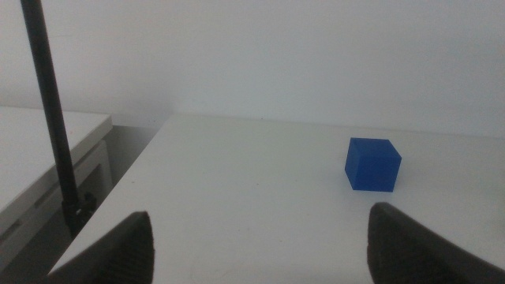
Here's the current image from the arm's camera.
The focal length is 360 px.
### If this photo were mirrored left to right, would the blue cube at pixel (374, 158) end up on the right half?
no

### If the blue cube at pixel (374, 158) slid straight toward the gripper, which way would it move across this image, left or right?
left

